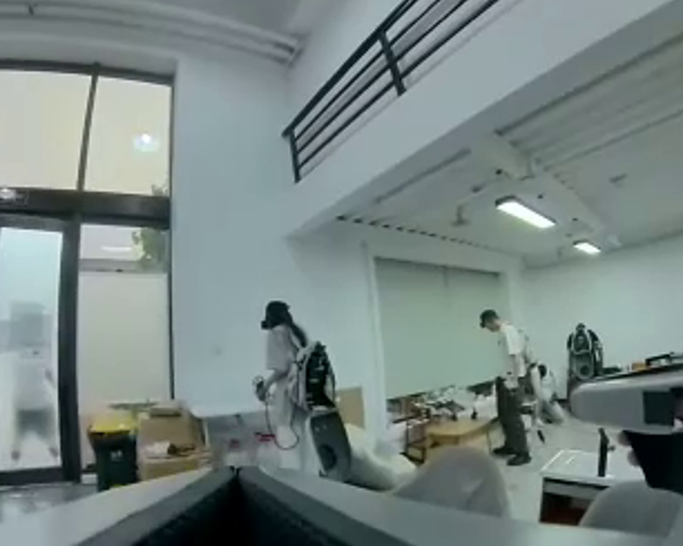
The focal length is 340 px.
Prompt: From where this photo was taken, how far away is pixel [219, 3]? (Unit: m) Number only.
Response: 2.97

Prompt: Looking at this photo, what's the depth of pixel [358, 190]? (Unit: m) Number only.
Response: 2.67

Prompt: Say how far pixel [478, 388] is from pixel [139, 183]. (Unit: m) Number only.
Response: 5.31

